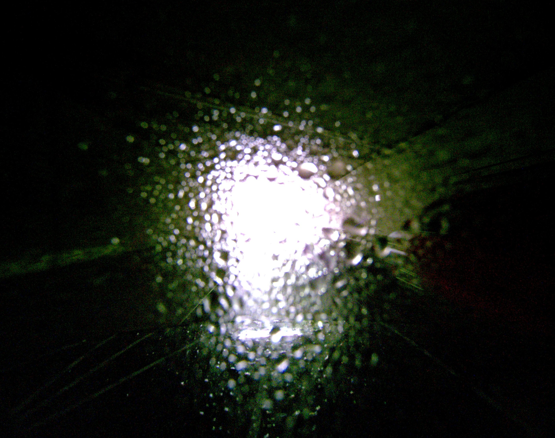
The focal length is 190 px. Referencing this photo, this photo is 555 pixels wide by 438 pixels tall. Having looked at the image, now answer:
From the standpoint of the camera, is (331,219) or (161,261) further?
(331,219)

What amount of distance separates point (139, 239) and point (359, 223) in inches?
659

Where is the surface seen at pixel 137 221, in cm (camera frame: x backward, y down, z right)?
(-896, 3, -649)

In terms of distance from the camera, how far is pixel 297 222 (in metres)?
64.3

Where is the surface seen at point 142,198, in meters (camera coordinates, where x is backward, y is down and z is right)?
(-9.32, -1.09, -6.50)

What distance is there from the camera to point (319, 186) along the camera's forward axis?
32.0m

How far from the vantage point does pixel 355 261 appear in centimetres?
744

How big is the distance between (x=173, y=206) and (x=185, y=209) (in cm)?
160

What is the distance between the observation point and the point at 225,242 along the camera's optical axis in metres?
13.1

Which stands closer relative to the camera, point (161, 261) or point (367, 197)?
point (161, 261)

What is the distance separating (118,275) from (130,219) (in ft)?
13.0

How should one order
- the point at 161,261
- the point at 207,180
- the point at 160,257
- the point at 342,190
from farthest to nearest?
1. the point at 342,190
2. the point at 207,180
3. the point at 160,257
4. the point at 161,261

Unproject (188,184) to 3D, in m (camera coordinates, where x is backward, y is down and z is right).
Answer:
(-14.08, -2.63, -6.52)

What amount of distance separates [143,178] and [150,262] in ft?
15.3

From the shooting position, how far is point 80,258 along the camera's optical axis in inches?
252

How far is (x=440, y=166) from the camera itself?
352 inches

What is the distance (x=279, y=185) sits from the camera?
2839 centimetres

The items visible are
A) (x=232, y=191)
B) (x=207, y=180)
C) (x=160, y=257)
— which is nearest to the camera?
(x=160, y=257)

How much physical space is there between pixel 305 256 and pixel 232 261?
3240mm

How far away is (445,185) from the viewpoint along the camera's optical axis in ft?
28.6

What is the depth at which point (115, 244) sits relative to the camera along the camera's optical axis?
25.4ft

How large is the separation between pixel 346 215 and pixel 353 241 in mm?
8843

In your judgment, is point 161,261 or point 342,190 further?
point 342,190
